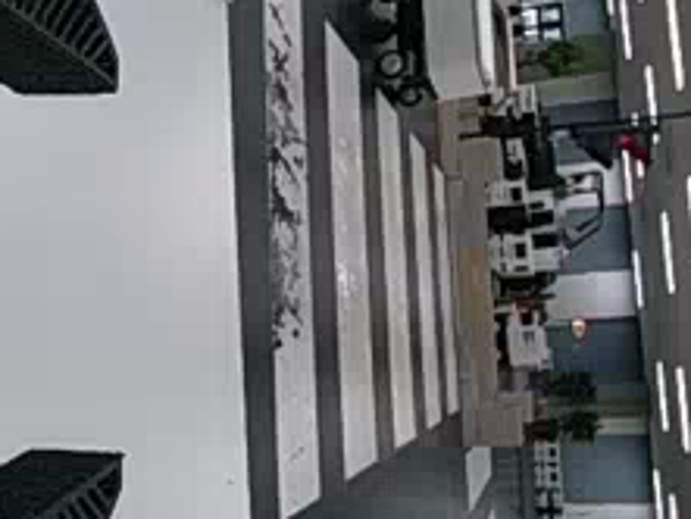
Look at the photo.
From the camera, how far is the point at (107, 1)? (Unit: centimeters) ~47 cm
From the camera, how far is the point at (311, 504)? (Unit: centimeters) ~270 cm
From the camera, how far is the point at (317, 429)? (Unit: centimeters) ~284 cm
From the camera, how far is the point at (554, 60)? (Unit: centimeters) ~1351 cm
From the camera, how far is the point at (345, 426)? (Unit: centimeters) ~316 cm
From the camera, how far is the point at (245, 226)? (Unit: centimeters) ~236 cm
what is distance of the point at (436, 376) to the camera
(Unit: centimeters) ~537 cm
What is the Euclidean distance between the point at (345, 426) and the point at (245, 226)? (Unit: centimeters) ~125 cm
